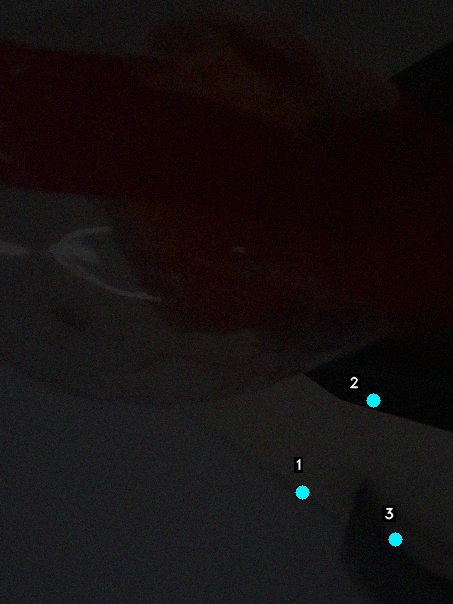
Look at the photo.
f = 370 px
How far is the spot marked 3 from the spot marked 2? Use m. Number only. 0.445
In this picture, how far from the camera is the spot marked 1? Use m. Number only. 0.472
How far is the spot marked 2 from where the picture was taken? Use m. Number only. 0.063
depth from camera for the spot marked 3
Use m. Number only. 0.401
